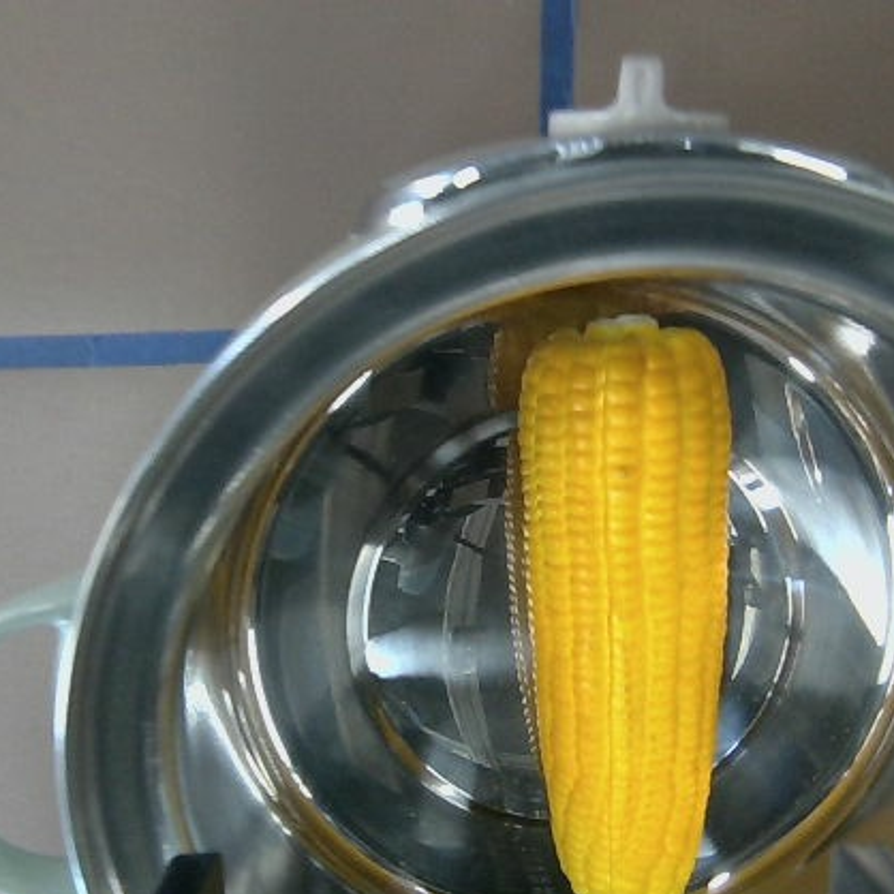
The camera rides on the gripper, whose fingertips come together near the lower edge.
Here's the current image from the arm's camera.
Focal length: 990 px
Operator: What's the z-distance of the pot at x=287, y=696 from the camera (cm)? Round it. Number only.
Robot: 27
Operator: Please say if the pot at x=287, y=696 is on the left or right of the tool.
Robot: left
